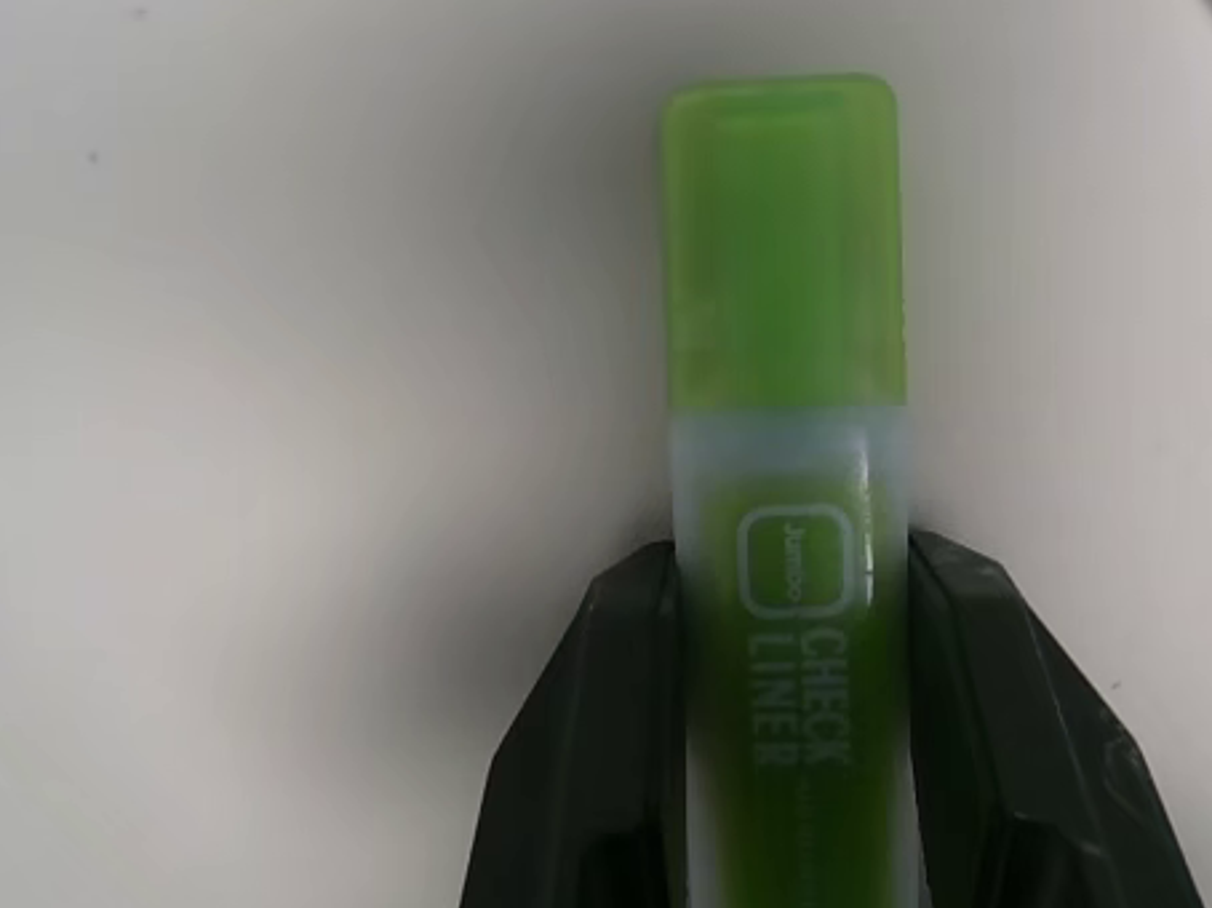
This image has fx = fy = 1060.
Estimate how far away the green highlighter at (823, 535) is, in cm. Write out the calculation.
Actual size ~ 2.4 cm
Endpoints: (677, 541), (906, 533)
Apparent size = sqrt((906 - 677)**2 + (541 - 533)**2) = 229 px
Depth = focal length * actual size / apparent size = 1060 * 2.4 / 229 = 11.1 cm
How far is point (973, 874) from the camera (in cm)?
8.4
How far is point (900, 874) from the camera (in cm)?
11.4
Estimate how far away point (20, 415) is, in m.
0.123
